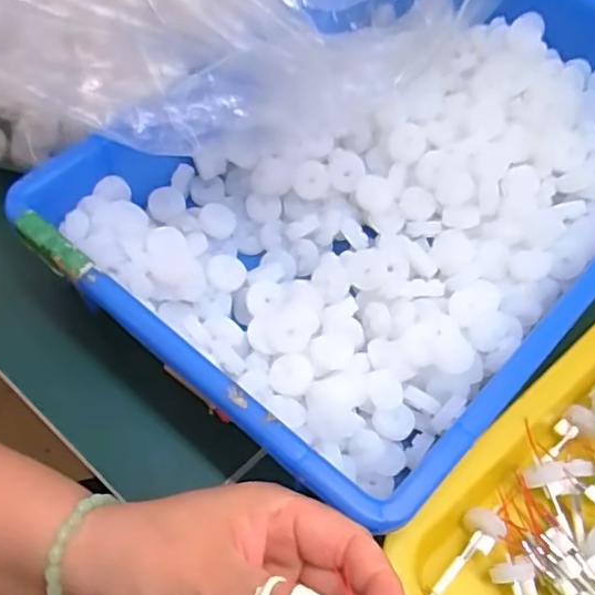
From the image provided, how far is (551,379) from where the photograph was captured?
0.318 metres

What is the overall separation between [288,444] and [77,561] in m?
0.097

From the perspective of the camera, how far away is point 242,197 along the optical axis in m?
0.399

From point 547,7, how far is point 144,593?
43.8 cm

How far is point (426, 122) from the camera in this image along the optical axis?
1.256 feet

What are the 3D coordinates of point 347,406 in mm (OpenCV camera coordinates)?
(25, 56, 303)

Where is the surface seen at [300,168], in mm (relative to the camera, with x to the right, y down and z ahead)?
(2, -68, 382)

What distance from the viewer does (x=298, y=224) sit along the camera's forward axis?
37.2 centimetres

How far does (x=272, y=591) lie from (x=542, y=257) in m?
0.237

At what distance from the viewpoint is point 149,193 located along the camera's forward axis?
1.250 feet

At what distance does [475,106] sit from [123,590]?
1.054 feet

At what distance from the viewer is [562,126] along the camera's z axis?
1.270 ft

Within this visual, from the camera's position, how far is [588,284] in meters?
0.316

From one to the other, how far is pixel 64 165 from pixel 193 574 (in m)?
0.219

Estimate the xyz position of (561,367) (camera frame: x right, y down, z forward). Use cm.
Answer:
(13.7, 3.9, 32.2)

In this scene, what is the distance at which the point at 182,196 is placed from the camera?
1.293 feet

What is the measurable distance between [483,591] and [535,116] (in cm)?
26.8

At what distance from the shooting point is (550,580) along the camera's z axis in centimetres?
27.5
